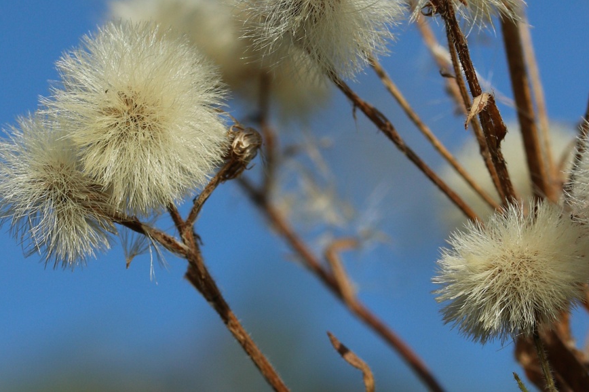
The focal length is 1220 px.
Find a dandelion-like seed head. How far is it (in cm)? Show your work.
Pixel: (140, 114)
Edges: (102, 28), (179, 200)
Span in pixels = sqrt((179 - 102)^2 + (200 - 28)^2) = 188 px
Real span ≈ 1.8 cm
Depth = focal length * real span / span in pixels = 1220 * 1.8 / 188 = 11.7 cm
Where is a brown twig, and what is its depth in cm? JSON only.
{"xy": [462, 51], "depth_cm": 10.9}
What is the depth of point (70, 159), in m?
0.12
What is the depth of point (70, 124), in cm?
11.7
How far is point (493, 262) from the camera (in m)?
0.11
